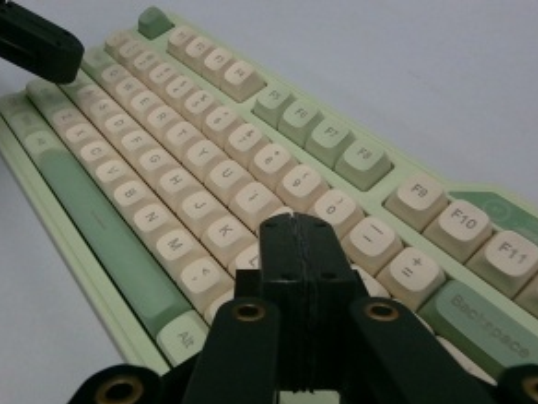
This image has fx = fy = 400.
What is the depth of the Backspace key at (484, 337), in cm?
13.1
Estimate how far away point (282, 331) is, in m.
0.077
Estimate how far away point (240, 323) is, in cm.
6.7
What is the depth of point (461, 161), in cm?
21.0
